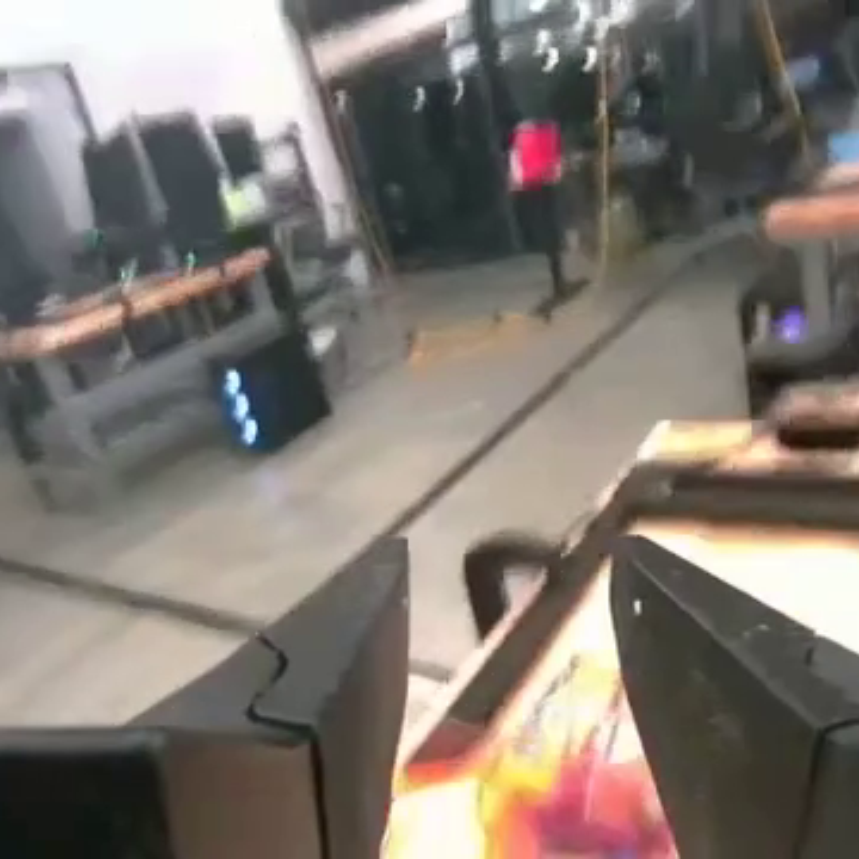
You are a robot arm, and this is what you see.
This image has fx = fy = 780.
Wrist camera up/down from the gripper's centerline toward the bright orange wrapper located at (x=516, y=764) = Down
distance from camera to the bright orange wrapper located at (x=516, y=764) = 397 mm
